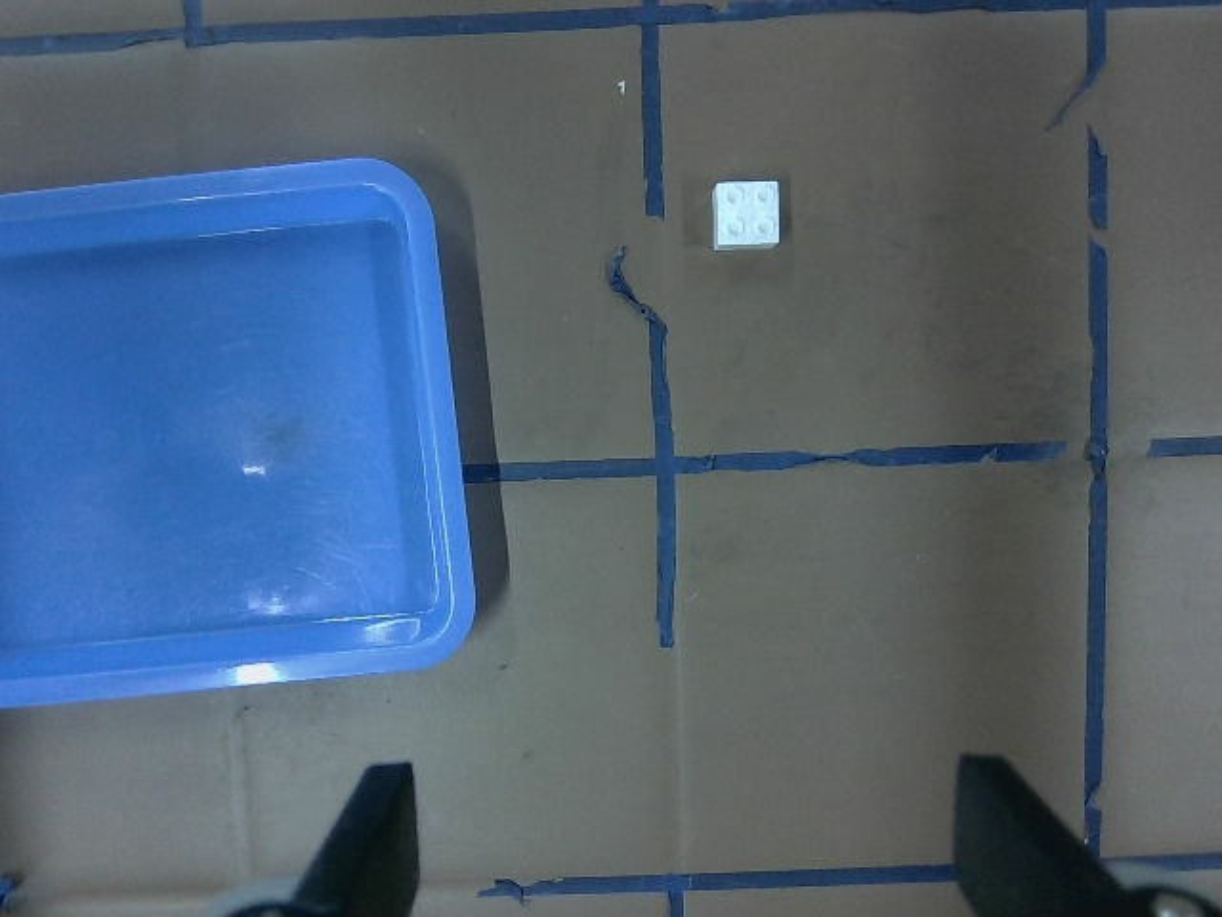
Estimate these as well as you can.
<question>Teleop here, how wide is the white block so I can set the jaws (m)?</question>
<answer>0.032</answer>
